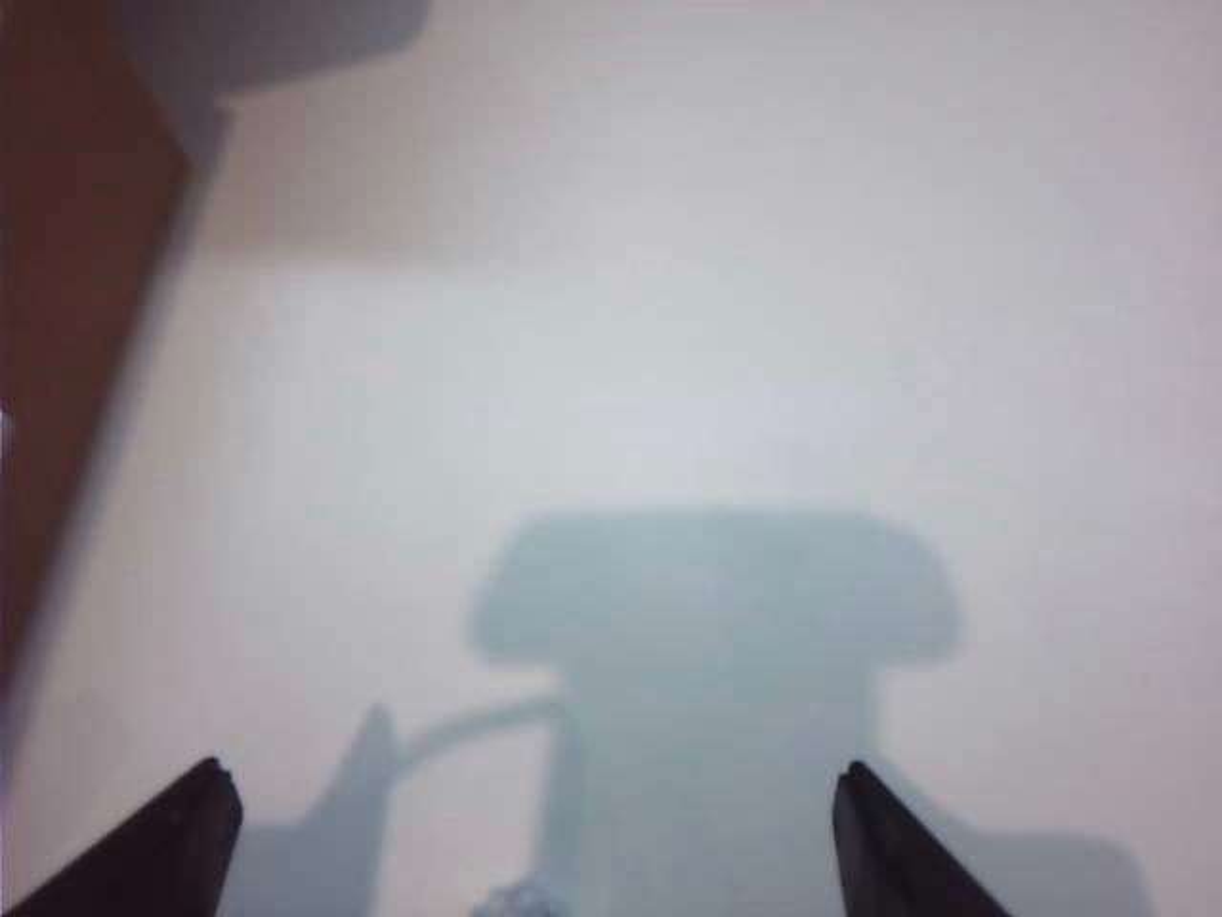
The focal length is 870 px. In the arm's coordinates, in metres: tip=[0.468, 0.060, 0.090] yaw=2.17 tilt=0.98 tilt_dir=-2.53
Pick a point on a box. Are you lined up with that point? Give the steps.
Box: at (67, 287)
Going straight down, the gripper lands at: (574, 814)
Error right in the picture ≈ -0.094 m
Error up in the picture ≈ 0.086 m
Picture right, in the arm's axes = (cos(yaw), sin(yaw)) = (cos(2.17), sin(2.17)) = (-0.564, 0.826)
Picture up, in the arm's axes = (-sin(yaw), cos(yaw)) = (-0.826, -0.564)
Move = error right × picture right + error up × picture up = -0.094 × (-0.564, 0.826) + 0.086 × (-0.826, -0.564) = (-0.018, -0.126) m
Goal = tip + move = (0.468, 0.060) + (-0.018, -0.126) = (0.450, -0.066) m
Distance to move = √((-0.018)² + (-0.126)²) = 0.127 m
Lined up (within 0.02 m)? 0.127 ≥ 0.02, so no
